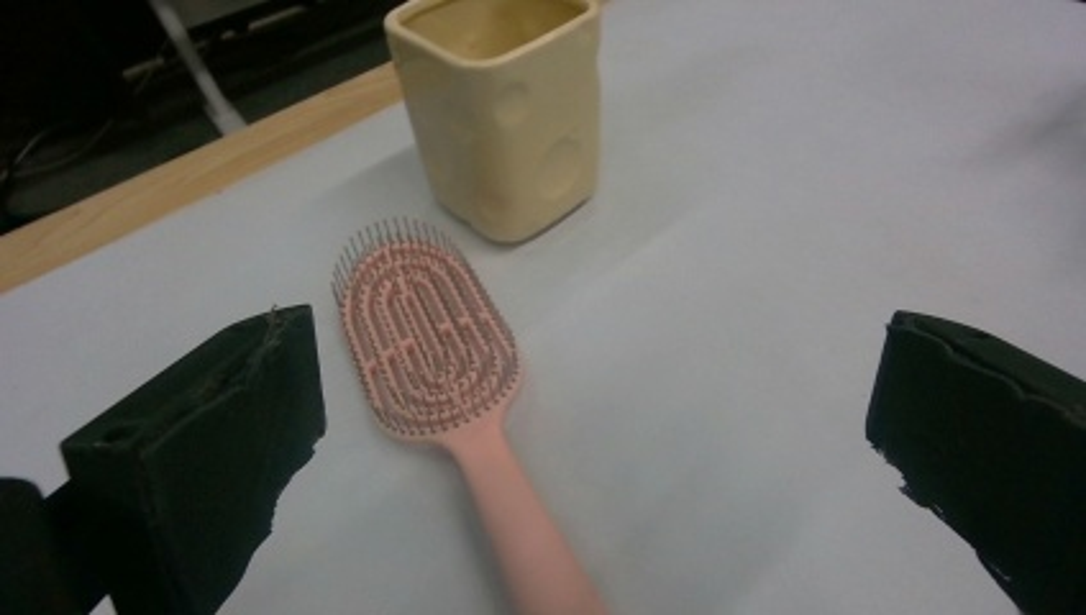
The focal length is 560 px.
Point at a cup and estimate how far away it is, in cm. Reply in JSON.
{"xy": [528, 157], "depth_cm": 26.8}
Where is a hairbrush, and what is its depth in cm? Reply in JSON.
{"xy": [431, 342], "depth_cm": 26.4}
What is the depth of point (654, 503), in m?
0.221
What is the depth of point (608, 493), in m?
0.225
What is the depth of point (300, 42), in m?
1.828
